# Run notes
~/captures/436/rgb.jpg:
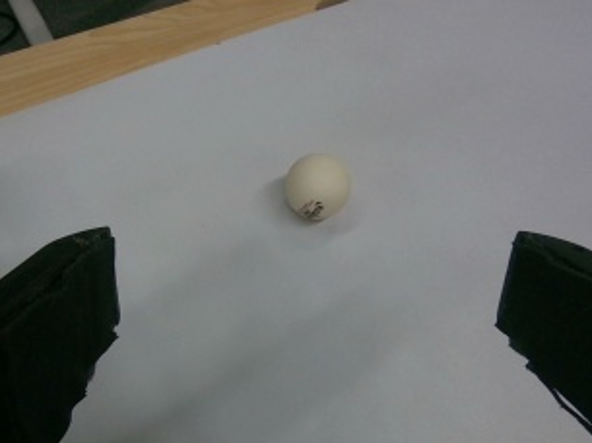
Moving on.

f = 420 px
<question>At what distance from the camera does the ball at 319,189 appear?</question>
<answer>0.245 meters</answer>
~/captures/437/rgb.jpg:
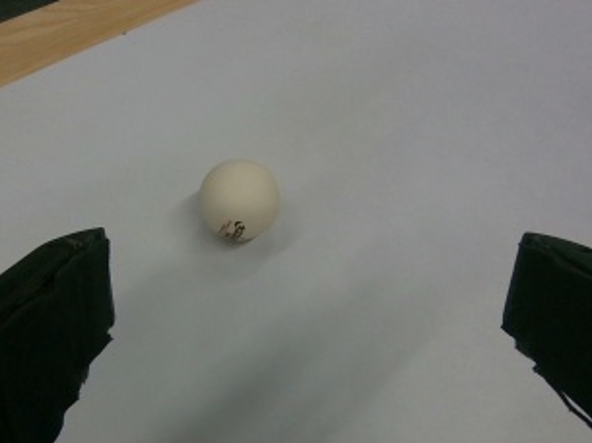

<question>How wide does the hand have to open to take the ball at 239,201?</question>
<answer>0.038 meters</answer>
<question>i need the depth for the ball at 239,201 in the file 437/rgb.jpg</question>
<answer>0.196 meters</answer>
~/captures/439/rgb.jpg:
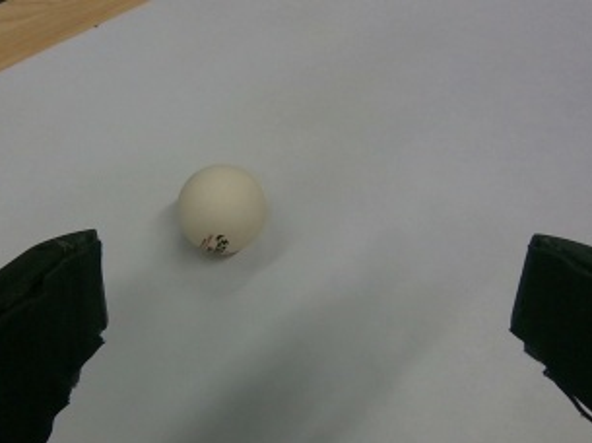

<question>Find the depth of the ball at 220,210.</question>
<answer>0.176 meters</answer>
